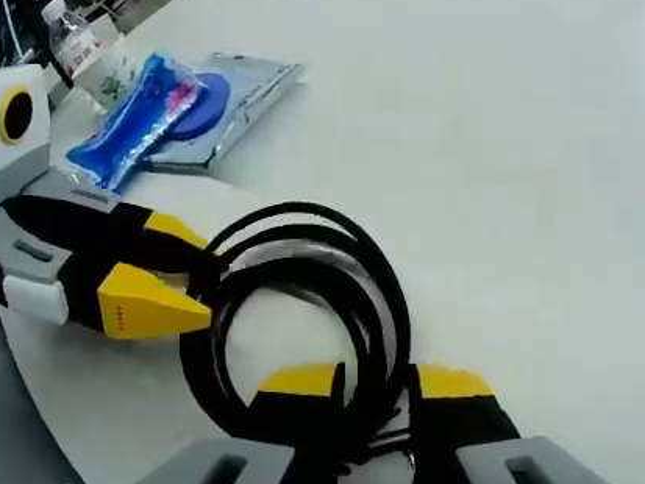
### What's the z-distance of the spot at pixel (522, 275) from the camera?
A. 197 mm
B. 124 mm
B

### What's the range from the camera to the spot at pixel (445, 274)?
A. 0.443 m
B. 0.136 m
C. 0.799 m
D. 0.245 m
B

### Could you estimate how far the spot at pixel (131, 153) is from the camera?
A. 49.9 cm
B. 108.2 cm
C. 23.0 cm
C

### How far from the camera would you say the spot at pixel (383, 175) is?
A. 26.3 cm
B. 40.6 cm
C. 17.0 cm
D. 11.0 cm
C

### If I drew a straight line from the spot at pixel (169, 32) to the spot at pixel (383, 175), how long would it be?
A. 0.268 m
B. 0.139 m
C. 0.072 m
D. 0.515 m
D

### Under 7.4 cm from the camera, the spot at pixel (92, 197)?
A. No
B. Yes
A

